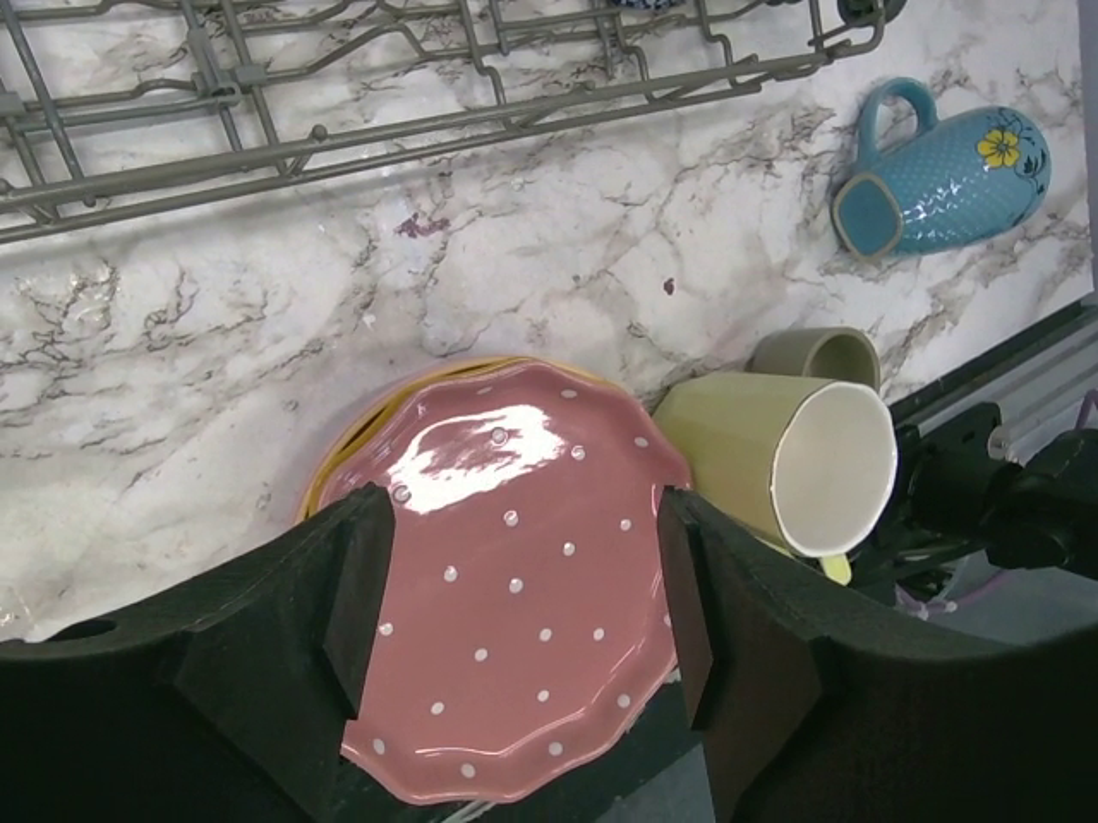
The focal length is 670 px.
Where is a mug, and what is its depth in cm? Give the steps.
Position in the image: (970, 175)
Endpoints: (856, 160), (1032, 213)
Size in pixels = √((1032 − 856)² + (213 − 160)²) = 184 px
Physical size ≈ 11.0 cm
Depth = focal length × physical size ÷ size in pixels = 670 × 11.0 ÷ 184 = 40.1 cm
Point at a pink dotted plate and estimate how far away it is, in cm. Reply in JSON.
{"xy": [524, 647], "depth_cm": 31.5}
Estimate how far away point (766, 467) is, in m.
0.290
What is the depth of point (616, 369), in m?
0.377
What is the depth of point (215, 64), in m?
0.267
